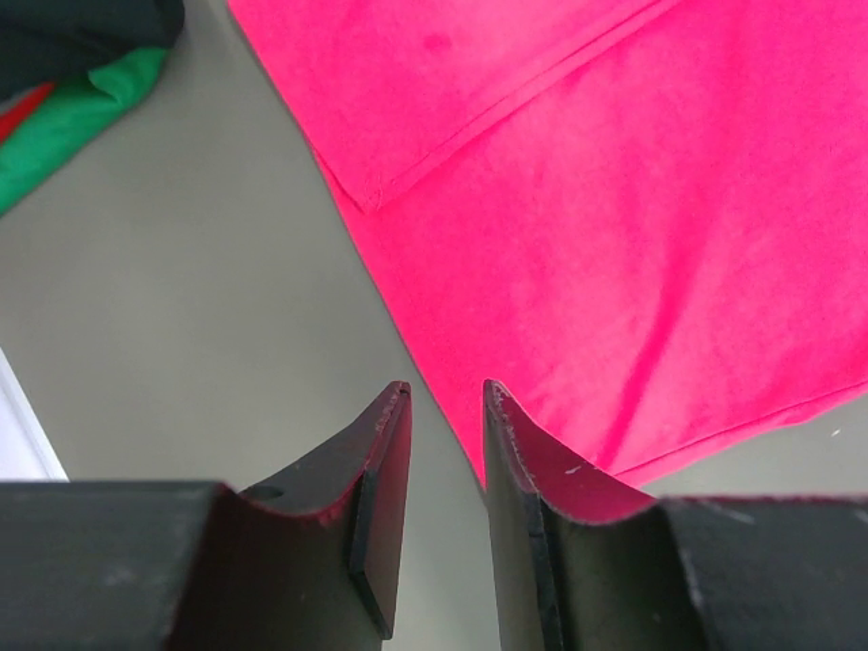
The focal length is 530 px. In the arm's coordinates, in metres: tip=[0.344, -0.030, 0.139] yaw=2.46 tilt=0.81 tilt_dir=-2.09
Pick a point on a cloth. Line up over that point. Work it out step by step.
Cloth: pixel (86, 102)
Spot straight below the gripper: (487, 347)
Error right in the picture ~ -0.192 m
Error up in the picture ~ 0.122 m
Picture right, in the arm's axes = (cos(yaw), sin(yaw)) = (cos(2.46), sin(2.46)) = (-0.777, 0.630)
Picture up, in the arm's axes = (-sin(yaw), cos(yaw)) = (-0.630, -0.777)
Move = error right * picture right + error up * picture up = -0.192 * (-0.777, 0.630) + 0.122 * (-0.630, -0.777) = (0.072, -0.216) m
New position = tip + move = (0.344, -0.030) + (0.072, -0.216) = (0.416, -0.246) m
Length of the move = sqrt(0.072**2 + (-0.216)**2) = 0.228 m
Already lined up (within 0.02 m)? 0.228 >= 0.02, so no
